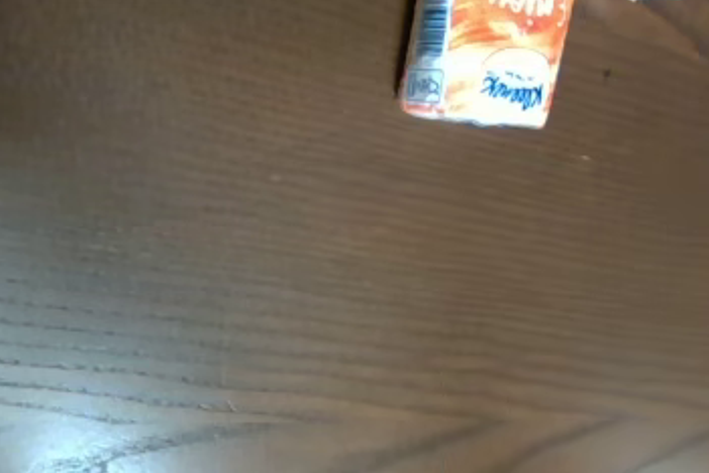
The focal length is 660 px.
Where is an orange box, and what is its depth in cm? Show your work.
Position in the image: (493, 11)
Opposite edges: (415, 25), (560, 54)
Size in pixels = sqrt((560 - 415)^2 + (54 - 25)^2) = 148 px
Real size: about 5.2 cm
Depth = focal length * real size / size in pixels = 660 * 5.2 / 148 = 23.2 cm
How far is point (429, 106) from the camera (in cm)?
23.0
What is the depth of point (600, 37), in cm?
28.2
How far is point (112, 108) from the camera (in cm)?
21.3
